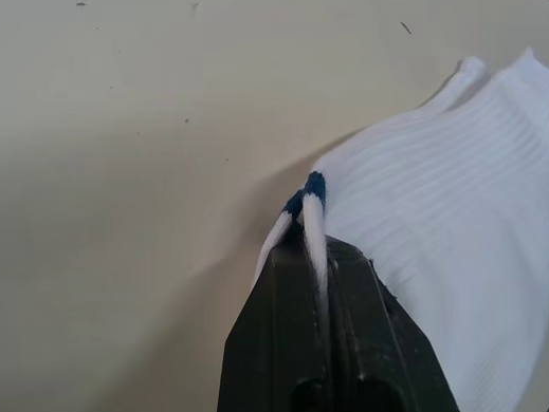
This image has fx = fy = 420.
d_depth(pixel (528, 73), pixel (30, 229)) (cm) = 11
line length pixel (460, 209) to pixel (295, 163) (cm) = 6
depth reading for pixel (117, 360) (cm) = 9
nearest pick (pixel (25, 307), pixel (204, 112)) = pixel (25, 307)
